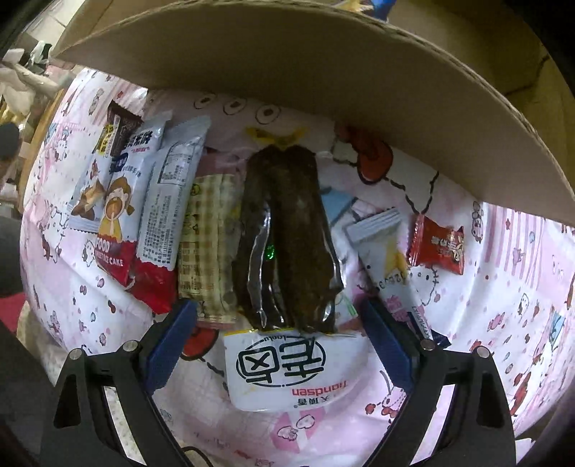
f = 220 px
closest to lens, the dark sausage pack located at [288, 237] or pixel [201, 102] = the dark sausage pack located at [288, 237]
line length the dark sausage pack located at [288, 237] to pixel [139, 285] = 8.2 cm
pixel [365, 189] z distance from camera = 11.2 cm
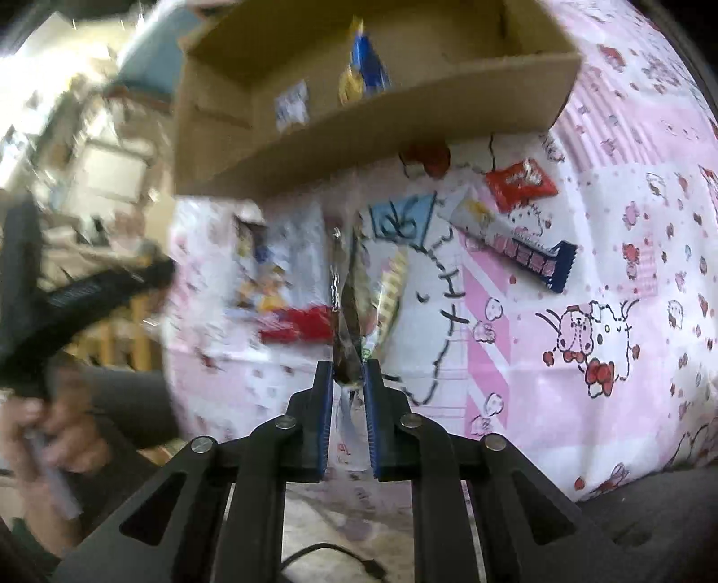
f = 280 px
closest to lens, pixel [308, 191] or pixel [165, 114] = pixel [308, 191]
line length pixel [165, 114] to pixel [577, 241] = 73.5 cm
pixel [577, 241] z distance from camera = 11.9 cm
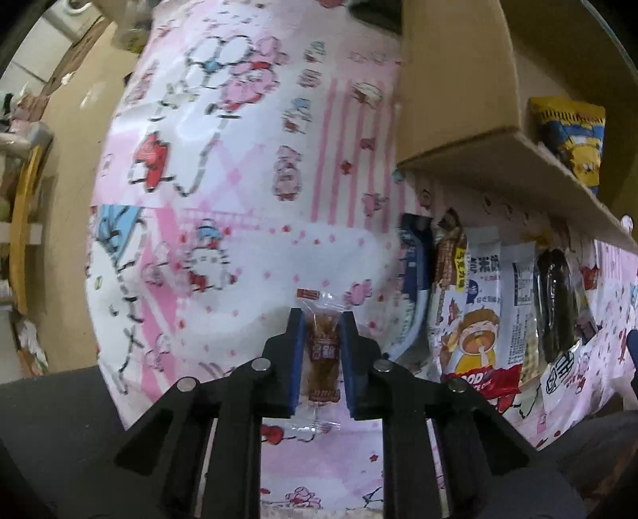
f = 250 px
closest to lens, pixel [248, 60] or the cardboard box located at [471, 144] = the cardboard box located at [471, 144]
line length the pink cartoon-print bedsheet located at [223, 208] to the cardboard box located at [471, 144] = 11.6 cm
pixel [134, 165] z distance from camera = 12.4 cm
